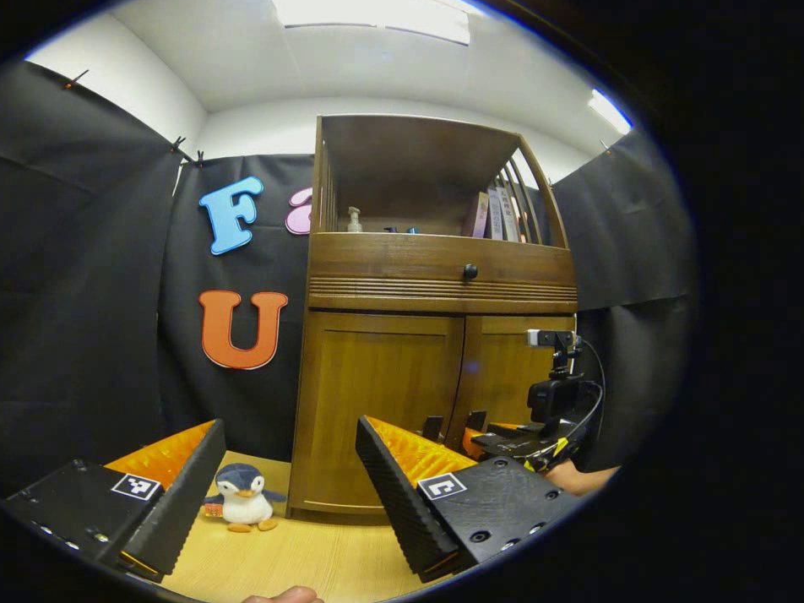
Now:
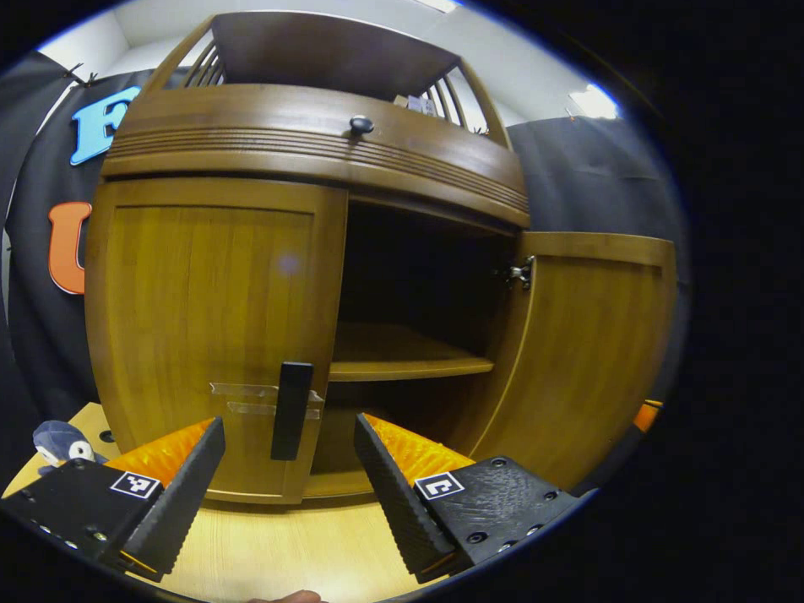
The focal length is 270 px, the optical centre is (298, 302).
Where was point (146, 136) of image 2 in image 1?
[337, 278]
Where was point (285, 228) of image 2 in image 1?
[430, 345]
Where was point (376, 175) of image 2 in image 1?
[479, 305]
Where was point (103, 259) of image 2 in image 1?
[318, 365]
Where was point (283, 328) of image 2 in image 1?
[427, 401]
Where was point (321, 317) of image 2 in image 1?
[448, 393]
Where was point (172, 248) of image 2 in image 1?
[365, 358]
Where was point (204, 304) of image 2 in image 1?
[384, 390]
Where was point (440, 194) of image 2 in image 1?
[515, 309]
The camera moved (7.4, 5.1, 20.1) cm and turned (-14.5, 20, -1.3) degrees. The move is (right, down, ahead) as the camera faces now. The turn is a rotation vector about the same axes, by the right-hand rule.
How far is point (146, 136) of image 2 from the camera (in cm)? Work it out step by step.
In image 1: (337, 278)
Lens distortion: too large to triangulate
Estimated depth ~ 19.9 cm
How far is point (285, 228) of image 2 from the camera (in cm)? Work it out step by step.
In image 1: (430, 345)
Lens distortion: too large to triangulate
Estimated depth ~ 23.9 cm
